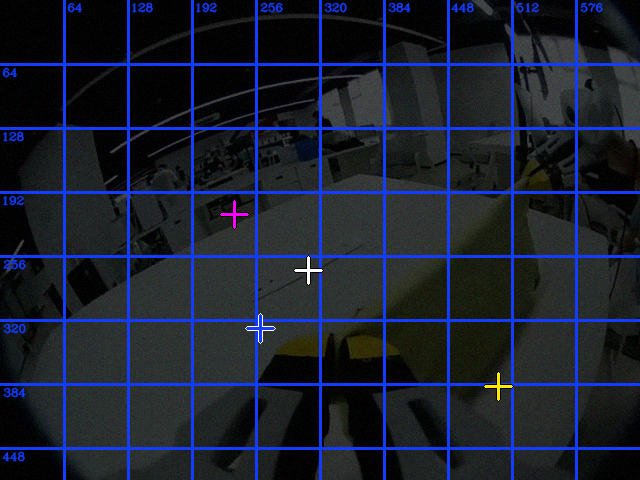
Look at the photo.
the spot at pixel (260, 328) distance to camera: 38.1 cm
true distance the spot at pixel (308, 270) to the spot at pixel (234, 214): 420.7 cm
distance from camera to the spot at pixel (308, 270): 51.3 cm
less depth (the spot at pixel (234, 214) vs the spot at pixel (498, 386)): The spot at pixel (498, 386)
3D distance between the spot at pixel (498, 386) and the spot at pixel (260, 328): 39.1 cm
